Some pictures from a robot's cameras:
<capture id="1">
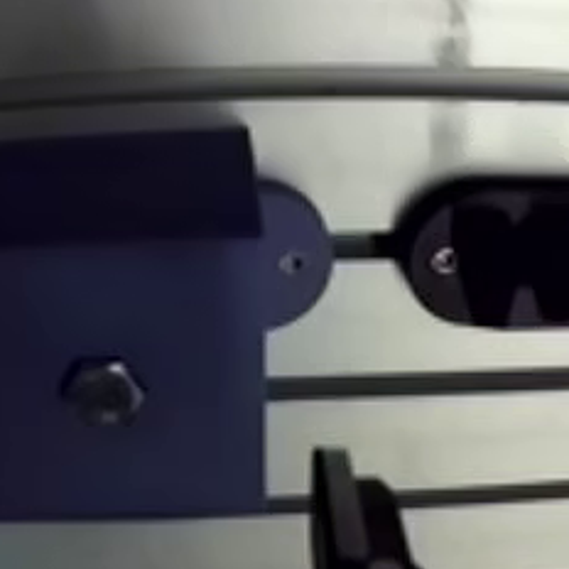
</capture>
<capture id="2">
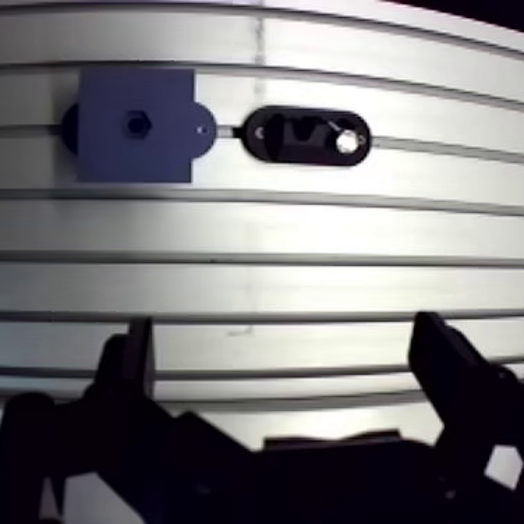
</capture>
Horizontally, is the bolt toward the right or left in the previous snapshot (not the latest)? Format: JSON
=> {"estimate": "left"}
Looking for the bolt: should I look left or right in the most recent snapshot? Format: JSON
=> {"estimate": "right"}
